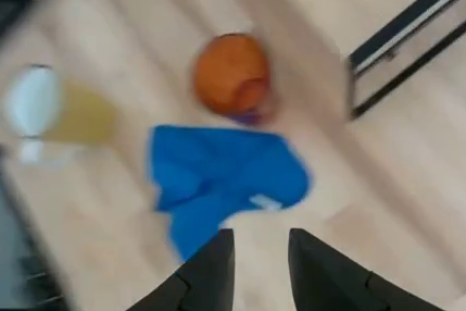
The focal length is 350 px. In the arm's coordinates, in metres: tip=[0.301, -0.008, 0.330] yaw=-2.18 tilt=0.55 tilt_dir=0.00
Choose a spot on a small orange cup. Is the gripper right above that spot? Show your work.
Small orange cup: at (231, 74)
Going straight down, the gripper lands at: (333, 217)
Error right in the picture ≈ -0.091 m
Error up in the picture ≈ 0.149 m
Picture right, in the arm's axes = (cos(yaw), sin(yaw)) = (cos(-2.18), sin(-2.18)) = (-0.572, -0.820)
Picture up, in the arm's axes = (-sin(yaw), cos(yaw)) = (0.820, -0.572)
Move = error right × picture right + error up × picture up = -0.091 × (-0.572, -0.820) + 0.149 × (0.820, -0.572) = (0.174, -0.011) m
Goal = tip + move = (0.301, -0.008) + (0.174, -0.011) = (0.475, -0.019) m
Length of the move = √(0.174² + (-0.011)²) = 0.174 m
Lined up (within 0.02 m)? 0.174 ≥ 0.02, so no
